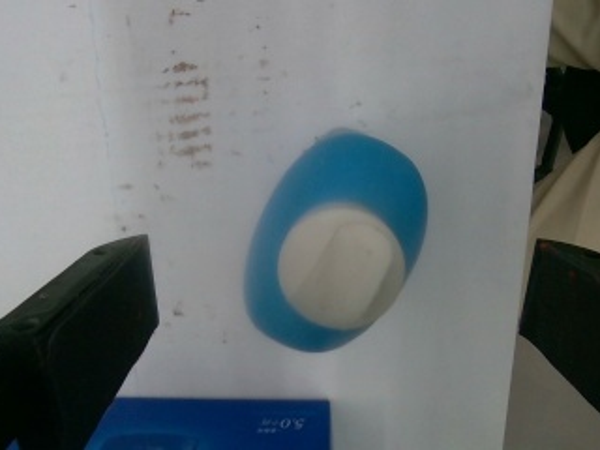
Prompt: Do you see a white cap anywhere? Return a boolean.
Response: True

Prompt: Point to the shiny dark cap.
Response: I don't see any shiny dark cap in this image.

